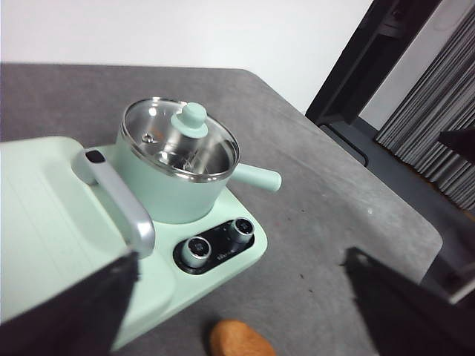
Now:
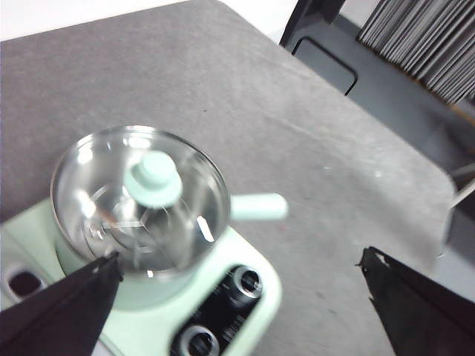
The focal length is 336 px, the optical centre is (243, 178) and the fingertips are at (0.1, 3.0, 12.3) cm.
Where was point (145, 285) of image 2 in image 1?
[170, 181]
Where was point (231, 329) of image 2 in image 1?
[224, 255]
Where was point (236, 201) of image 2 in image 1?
[240, 165]
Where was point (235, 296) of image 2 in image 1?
[230, 236]
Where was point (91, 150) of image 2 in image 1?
[153, 107]
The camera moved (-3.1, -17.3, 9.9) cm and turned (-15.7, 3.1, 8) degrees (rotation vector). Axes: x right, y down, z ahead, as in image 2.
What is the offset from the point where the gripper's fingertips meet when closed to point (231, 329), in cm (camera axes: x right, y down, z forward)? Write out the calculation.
In image 1: (224, 255)
Lens distortion: small
Corrected for the turn = (224, 255) rotated by (15.7, -3.1, -8) degrees = (211, 165)
Shift in y = 165 − 329 = -164 px
Pixels from centre = 165 − 178 = -13 px
Depth = (focal length × move down − pixels from centre × move ahead) ÷ shift = (336 × (-17.3) − (-13) × 9.9) ÷ (-164) = (-5812.8 − (-128.7)) ÷ (-164) = -5684.1 ÷ (-164) = 34.7 cm
Right of the camera = (x − centre x) × depth ÷ focal length = (231 − 243) × 34.7 ÷ 336 = -1.2 cm
Down from the camera = (y − centre y) × depth ÷ focal length = (329 − 178) × 34.7 ÷ 336 = 15.6 cm
Offset = (right, down, depth) − fingertips = (-1.2, 15.6, 34.7) − (0.1, 3.0, 12.3) = (-1.3, 12.6, 22.4) cm
Between the fingers? no
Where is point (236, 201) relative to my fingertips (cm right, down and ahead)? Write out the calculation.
In image 1: (240, 165)
Lens distortion: small
Corrected for the turn = (240, 165) rotated by (15.7, -3.1, -8) degrees = (213, 71)
Shift in y = 71 − 201 = -130 px
Pixels from centre = 71 − 178 = -107 px
Depth = (focal length × move down − pixels from centre × move ahead) ÷ shift = (336 × (-17.3) − (-107) × 9.9) ÷ (-130) = (-5812.8 − (-1059.3)) ÷ (-130) = -4753.5 ÷ (-130) = 36.6 cm
Right of the camera = (x − centre x) × depth ÷ focal length = (236 − 243) × 36.6 ÷ 336 = -0.8 cm
Down from the camera = (y − centre y) × depth ÷ focal length = (201 − 178) × 36.6 ÷ 336 = 2.5 cm
Offset = (right, down, depth) − fingertips = (-0.8, 2.5, 36.6) − (0.1, 3.0, 12.3) = (-0.9, -0.5, 24.3) cm
Between the fingers? no
